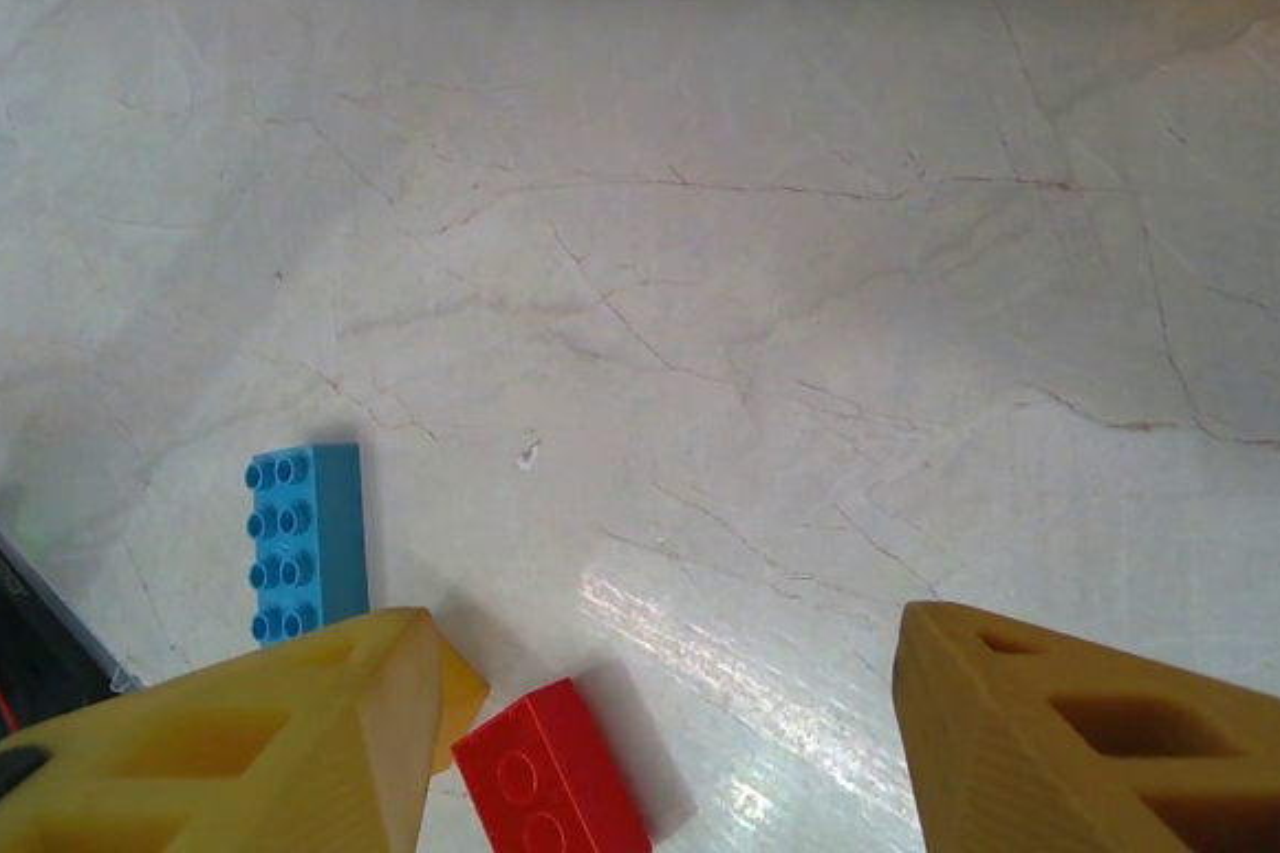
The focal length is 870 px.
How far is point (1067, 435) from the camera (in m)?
0.185
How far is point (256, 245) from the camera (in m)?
0.334
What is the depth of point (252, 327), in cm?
33.1
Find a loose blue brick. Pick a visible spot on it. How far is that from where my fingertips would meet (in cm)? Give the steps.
Where the fingertips would meet: at (664, 653), depth ≈ 9.3 cm
Loose blue brick: at (309, 543), depth ≈ 27.4 cm
Forward = object depth − fingertip depth = 27.4 − 9.3 = 18.1 cm
Right of the fingertips ≈ -11.0 cm
Down from the fingertips ≈ 3.4 cm
Straight-line distance = √(forward² + right² + down²) = √(18.1² + (-11.0)² + 3.4²) = 21.5 cm
